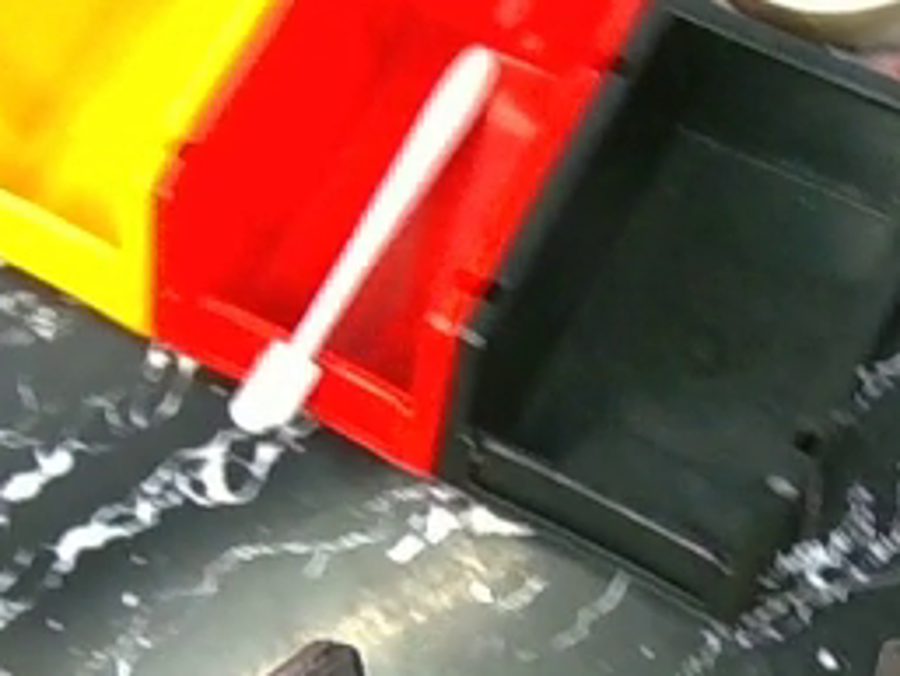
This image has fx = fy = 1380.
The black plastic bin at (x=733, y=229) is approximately 11.5 cm in width.
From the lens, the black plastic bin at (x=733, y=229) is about 52.1 cm away.
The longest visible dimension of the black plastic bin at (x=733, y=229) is 17.8 cm.
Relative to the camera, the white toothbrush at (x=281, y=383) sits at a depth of 46.7 cm.
